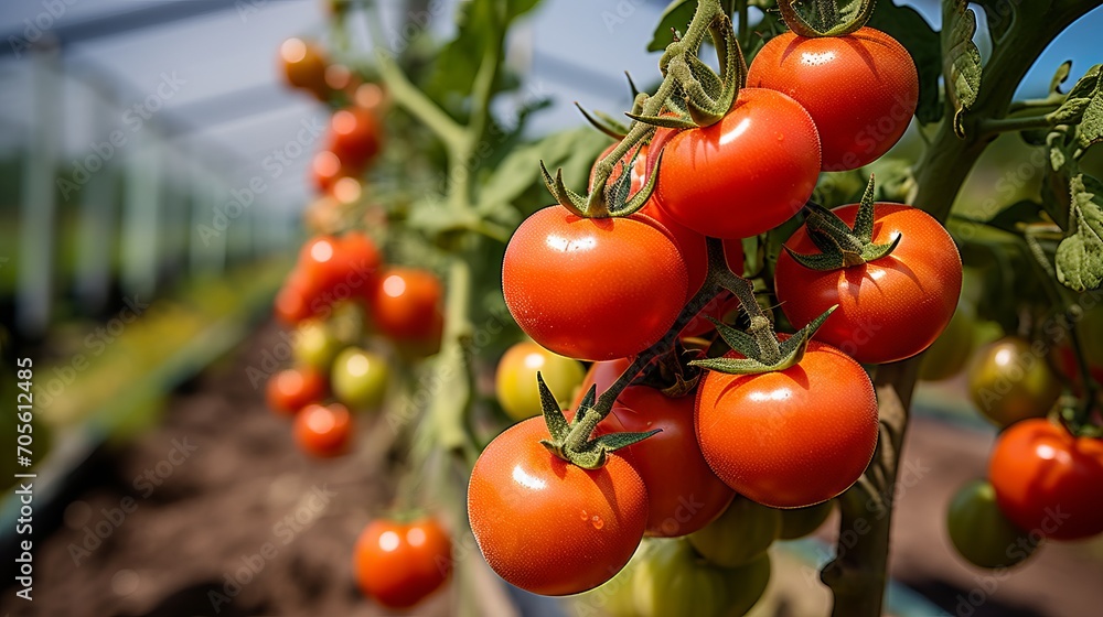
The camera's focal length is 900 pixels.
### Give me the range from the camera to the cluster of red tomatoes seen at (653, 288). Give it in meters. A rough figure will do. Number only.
0.29

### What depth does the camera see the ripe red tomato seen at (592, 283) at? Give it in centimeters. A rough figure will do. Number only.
29

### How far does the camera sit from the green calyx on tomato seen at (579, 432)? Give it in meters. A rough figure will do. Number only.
0.31

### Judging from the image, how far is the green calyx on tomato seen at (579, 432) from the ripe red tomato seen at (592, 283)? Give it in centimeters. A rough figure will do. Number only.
5

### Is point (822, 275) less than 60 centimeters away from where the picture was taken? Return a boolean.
true

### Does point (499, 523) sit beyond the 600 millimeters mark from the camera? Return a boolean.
false

